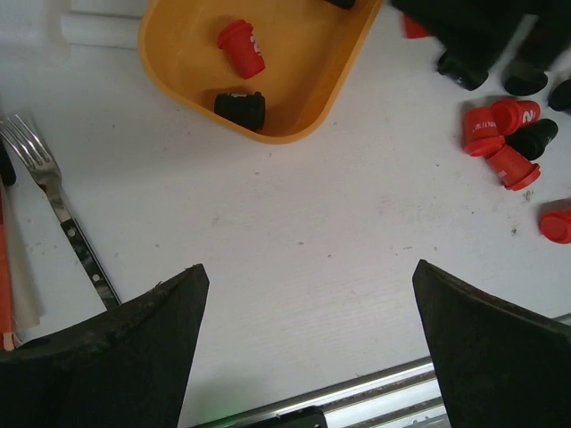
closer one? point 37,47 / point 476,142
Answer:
point 37,47
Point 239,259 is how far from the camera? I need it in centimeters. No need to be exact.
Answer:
34
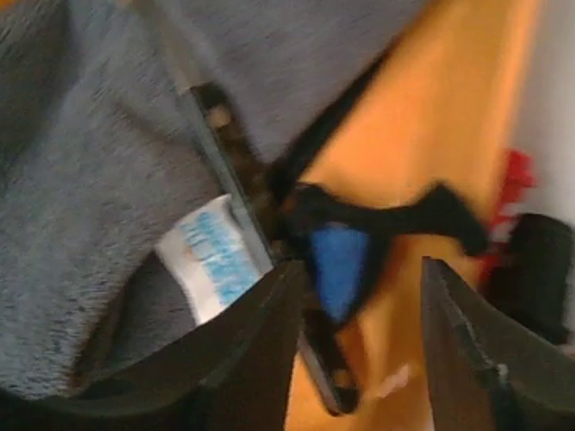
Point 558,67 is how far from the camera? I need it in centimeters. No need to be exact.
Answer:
22
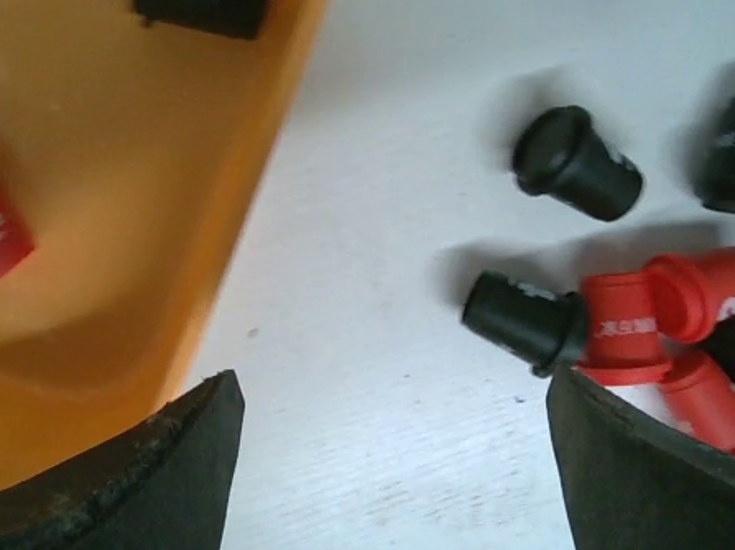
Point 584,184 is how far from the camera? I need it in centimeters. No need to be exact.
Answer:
23
